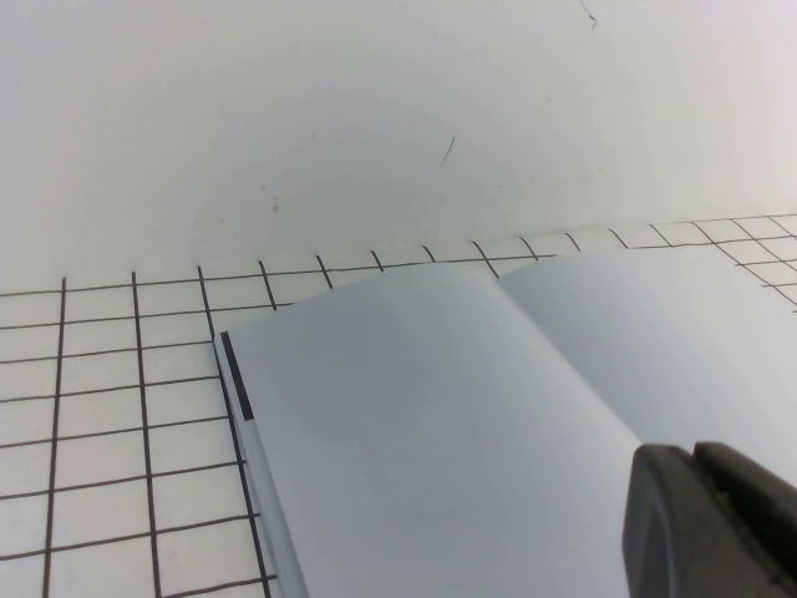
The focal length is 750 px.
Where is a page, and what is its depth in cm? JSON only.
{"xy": [446, 461], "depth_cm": 40.9}
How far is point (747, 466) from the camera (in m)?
0.102
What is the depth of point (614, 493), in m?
0.403
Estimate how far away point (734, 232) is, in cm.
70.8
